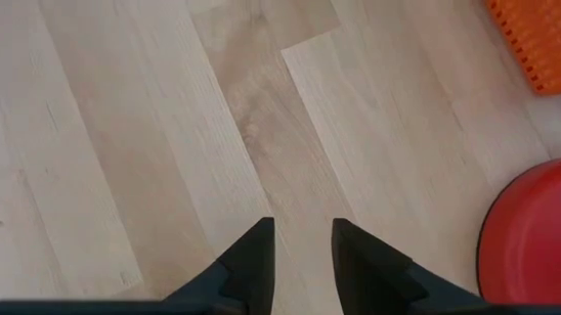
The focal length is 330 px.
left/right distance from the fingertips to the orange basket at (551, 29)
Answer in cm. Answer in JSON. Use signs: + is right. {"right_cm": 14.9}
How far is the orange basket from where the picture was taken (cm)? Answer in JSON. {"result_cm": 19.0}
